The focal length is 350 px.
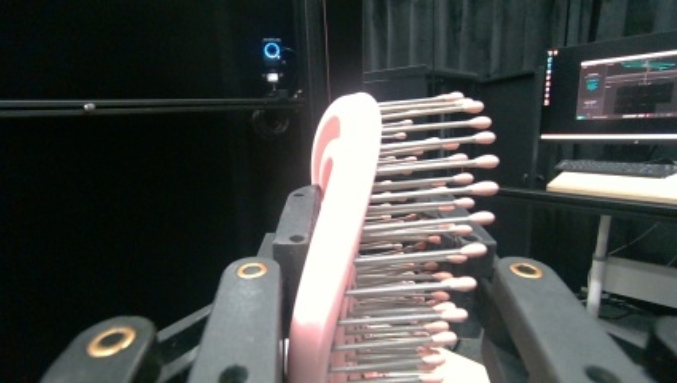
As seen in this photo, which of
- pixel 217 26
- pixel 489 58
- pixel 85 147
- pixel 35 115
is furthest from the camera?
pixel 489 58

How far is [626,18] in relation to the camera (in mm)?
1521

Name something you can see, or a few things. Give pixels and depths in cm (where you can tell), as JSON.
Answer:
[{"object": "lit monitor", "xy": [631, 88], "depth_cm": 120.1}, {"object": "brush", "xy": [344, 240]}]

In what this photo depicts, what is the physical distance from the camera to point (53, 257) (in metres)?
0.95

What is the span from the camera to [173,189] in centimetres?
115.2

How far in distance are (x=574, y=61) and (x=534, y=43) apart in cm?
50.1

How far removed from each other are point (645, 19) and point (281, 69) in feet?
5.17

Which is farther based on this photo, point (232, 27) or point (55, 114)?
point (232, 27)

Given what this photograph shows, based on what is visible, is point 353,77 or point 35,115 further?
point 353,77

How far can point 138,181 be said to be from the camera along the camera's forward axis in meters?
1.07

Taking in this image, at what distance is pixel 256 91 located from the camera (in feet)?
4.28

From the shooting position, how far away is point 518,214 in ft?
5.20

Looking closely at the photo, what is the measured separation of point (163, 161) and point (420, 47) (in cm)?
165.1

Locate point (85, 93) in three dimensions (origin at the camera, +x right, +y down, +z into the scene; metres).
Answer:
(-0.692, -0.273, 0.945)

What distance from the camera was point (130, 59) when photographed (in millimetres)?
1010

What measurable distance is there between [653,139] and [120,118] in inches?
68.49

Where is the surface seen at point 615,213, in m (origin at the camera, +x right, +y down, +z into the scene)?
(0.686, 0.050, 0.846)

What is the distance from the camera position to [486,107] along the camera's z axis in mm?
1718
